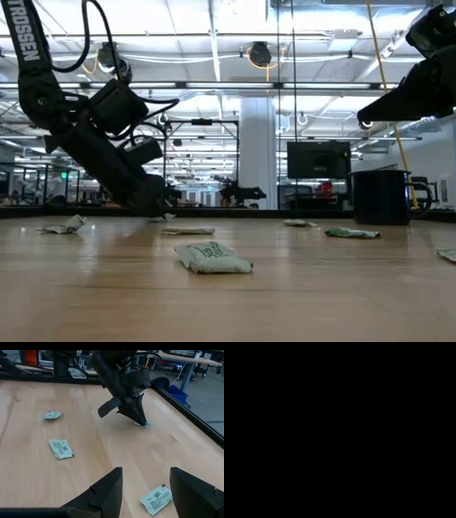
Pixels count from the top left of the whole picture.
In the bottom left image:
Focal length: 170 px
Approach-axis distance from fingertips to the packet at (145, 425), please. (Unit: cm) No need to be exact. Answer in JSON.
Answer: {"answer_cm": 35}
